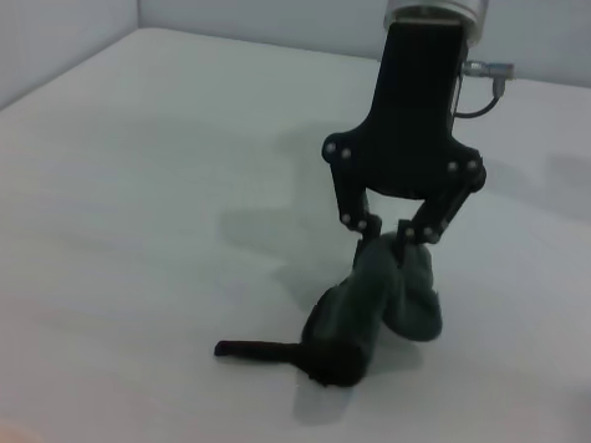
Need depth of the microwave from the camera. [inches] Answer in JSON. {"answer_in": null}
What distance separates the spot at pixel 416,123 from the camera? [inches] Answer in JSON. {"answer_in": 16.1}
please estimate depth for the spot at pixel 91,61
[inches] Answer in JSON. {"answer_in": 31.7}
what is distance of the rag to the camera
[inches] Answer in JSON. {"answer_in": 16.4}
